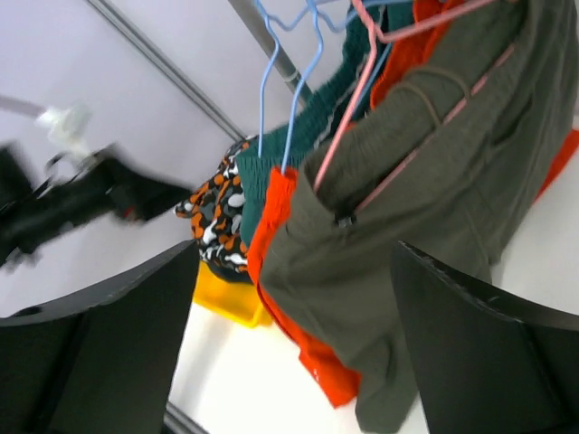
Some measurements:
What's the distance to the spot at 60,219 from the camera position?
39.5 centimetres

Camera-to-spot at 60,104 range?
73.8 centimetres

distance camera the spot at 360,344
41.7 centimetres

I'd like the distance from the camera to the spot at 544,353.
6.2 centimetres

Of the spot at 240,405 and the spot at 116,29, which has the smaller depth?
the spot at 240,405

What's the distance to the spot at 219,62 from the camera position?
78.6 centimetres

how far is it the spot at 60,104 to the spot at 219,62
34.8 centimetres

